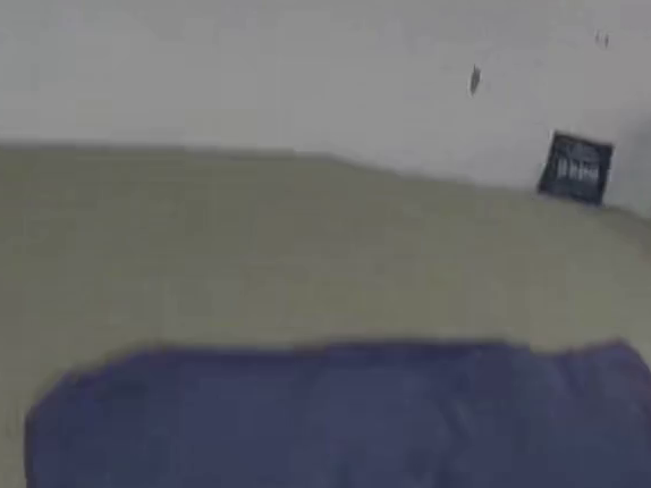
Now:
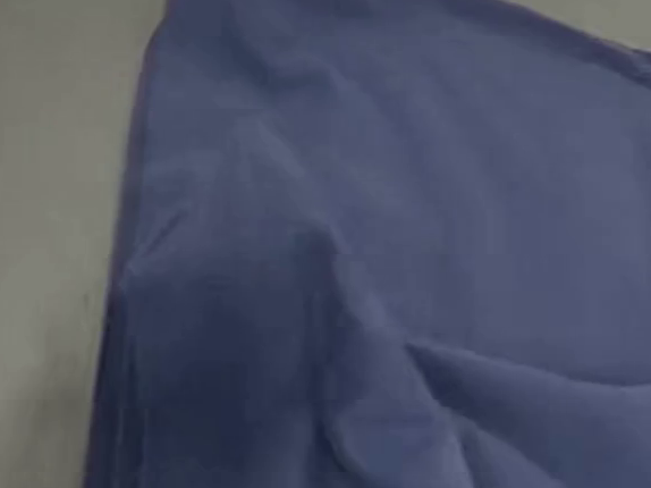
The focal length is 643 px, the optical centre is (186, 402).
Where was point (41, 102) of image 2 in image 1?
out of view
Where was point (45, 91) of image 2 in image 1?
out of view
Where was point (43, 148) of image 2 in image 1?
out of view
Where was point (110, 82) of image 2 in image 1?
out of view
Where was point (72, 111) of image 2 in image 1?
out of view
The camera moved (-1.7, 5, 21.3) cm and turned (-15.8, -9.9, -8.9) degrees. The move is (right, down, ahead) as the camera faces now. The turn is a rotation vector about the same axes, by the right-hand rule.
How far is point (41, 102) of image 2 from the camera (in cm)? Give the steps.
Same point in image 1: out of view, so can't triangulate
Depth by eye: about 18.6 cm
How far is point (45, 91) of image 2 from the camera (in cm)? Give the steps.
Same point in image 1: out of view, so can't triangulate
Depth by eye: about 18.9 cm
